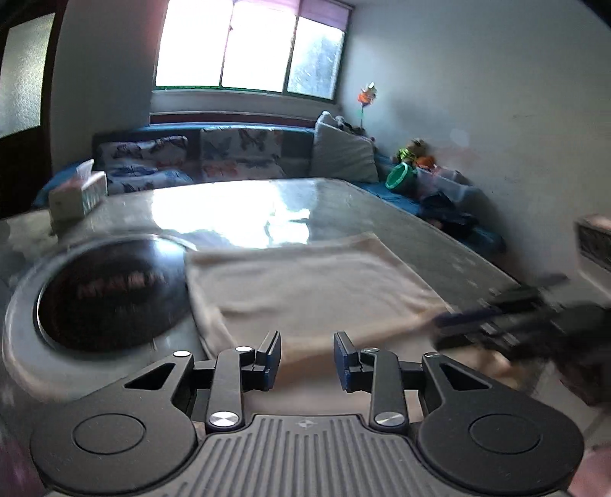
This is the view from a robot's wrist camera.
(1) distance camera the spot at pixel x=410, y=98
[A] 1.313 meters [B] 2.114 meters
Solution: [B] 2.114 meters
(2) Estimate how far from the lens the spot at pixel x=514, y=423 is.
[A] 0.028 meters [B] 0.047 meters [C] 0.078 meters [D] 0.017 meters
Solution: [B] 0.047 meters
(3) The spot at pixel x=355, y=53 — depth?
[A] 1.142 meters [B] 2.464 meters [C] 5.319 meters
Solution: [B] 2.464 meters
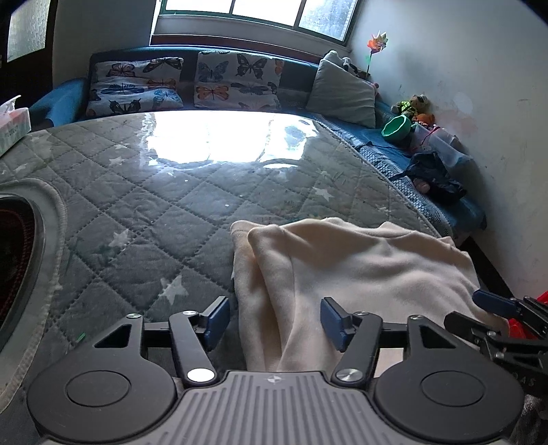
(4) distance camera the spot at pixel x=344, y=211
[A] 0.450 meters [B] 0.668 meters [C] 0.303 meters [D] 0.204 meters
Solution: [C] 0.303 meters
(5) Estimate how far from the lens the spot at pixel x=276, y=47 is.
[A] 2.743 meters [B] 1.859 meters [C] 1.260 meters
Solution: [B] 1.859 meters
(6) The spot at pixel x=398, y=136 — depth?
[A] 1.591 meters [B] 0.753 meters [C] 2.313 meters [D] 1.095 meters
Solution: [A] 1.591 meters
